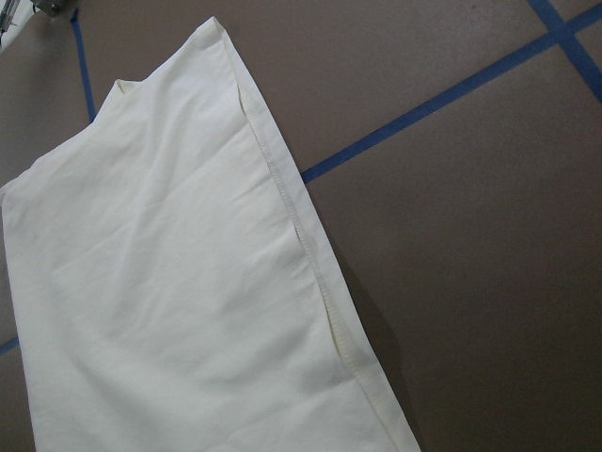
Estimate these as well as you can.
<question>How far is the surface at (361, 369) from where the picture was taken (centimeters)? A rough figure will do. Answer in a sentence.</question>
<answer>From the viewpoint of this photo, the surface at (361, 369) is 28 cm away.</answer>
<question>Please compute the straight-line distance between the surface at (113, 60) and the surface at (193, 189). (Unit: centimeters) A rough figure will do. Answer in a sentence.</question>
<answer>The actual distance between the surface at (113, 60) and the surface at (193, 189) is close to 21 cm.</answer>
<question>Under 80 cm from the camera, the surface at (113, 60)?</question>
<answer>yes</answer>
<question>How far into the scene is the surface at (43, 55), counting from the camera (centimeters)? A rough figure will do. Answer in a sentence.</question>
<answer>Measured from the camera, the surface at (43, 55) is 54 cm away.</answer>
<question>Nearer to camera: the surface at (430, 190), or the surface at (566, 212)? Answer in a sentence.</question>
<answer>In this photo, of the surface at (430, 190) and the surface at (566, 212), the one closer to the camera is the surface at (566, 212).</answer>
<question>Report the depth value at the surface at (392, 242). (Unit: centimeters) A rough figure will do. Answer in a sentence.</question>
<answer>The depth of the surface at (392, 242) is 29 cm.</answer>
